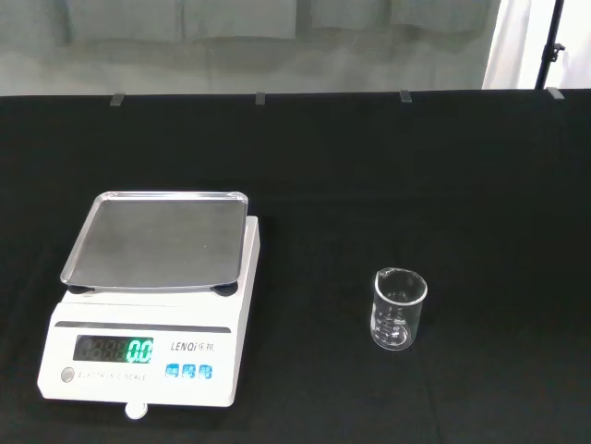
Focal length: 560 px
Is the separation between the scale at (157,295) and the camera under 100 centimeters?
Yes.

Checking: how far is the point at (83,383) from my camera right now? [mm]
Maybe 552 millimeters.

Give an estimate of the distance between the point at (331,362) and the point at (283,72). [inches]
Looks like 25.1 inches.

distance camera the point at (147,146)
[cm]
I'd say 91.5 centimeters.

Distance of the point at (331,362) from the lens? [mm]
Looks like 596 millimeters.

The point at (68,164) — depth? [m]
Close to 0.877 meters.

